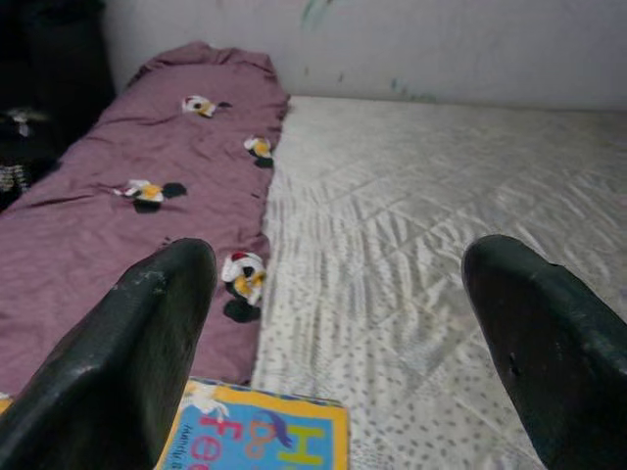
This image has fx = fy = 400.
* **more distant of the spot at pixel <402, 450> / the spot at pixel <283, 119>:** the spot at pixel <283, 119>
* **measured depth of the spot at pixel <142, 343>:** 6.2 centimeters
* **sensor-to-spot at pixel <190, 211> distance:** 72.4 centimeters
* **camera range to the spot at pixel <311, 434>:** 41.4 centimeters
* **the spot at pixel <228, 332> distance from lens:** 50.4 centimeters
